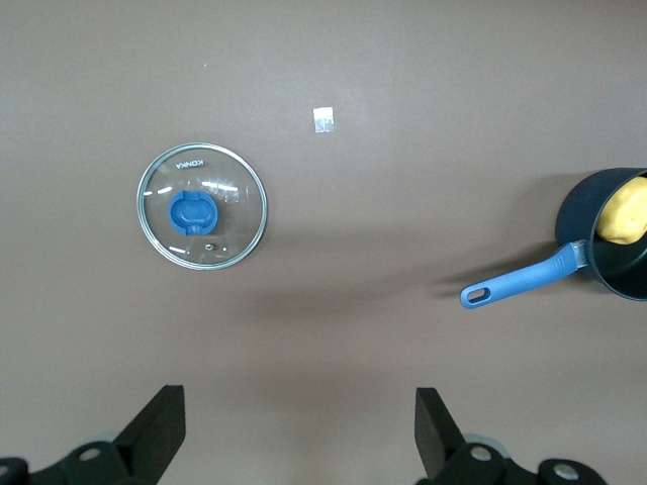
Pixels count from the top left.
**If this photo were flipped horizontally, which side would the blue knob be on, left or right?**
right

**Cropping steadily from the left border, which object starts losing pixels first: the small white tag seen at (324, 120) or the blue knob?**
the blue knob

